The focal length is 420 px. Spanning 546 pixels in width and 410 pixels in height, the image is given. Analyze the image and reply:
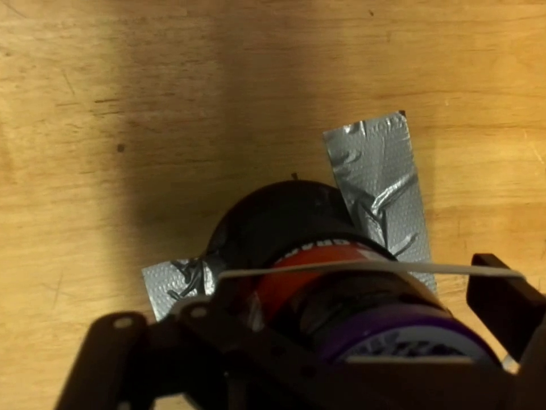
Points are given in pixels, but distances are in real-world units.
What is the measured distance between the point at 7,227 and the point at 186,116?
0.351ft

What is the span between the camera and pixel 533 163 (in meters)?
0.247

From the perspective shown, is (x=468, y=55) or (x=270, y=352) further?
(x=468, y=55)

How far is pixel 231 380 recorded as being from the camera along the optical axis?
0.315ft

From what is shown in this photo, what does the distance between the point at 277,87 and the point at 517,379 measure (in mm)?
175

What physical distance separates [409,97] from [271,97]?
0.252ft

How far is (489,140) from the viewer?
240 mm

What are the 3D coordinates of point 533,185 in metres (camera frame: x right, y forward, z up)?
(0.158, 0.250, 0.012)

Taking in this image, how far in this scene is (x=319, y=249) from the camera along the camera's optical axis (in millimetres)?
161

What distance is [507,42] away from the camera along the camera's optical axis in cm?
22.9

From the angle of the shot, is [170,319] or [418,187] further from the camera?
[418,187]

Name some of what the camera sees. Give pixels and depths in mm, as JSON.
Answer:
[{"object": "cup", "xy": [336, 295], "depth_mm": 127}]

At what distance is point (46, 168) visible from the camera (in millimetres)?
212

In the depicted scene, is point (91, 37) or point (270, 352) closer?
point (270, 352)

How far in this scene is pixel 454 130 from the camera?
0.775 feet

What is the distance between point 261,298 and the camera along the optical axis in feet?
0.480

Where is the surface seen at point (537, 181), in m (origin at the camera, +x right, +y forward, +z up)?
(0.160, 0.250, 0.014)

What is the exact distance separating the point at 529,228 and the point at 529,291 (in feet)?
0.502
